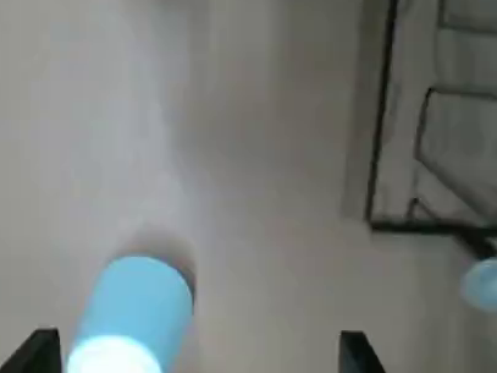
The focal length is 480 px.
Question: Determine whether the gripper lies to the right or left of the light blue cup in image coordinates.
Answer: right

Question: Which 3D move takes the cup holder at pixel (470,105) to the light blue cup at pixel (128,334), stated as camera left/right, up/down and forward/back distances? I need it in centimetres.
Answer: left: 21 centimeters, down: 14 centimeters, back: 3 centimeters

